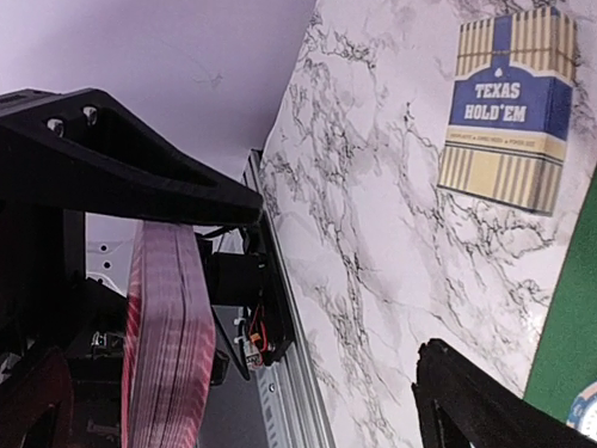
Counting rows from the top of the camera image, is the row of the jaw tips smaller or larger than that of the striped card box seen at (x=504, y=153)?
The row number is larger for the jaw tips.

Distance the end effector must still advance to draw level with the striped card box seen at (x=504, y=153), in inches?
The striped card box seen at (x=504, y=153) is 3.2 in ahead.

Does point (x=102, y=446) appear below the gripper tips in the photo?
Yes.

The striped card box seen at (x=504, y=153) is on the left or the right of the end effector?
My answer: right.

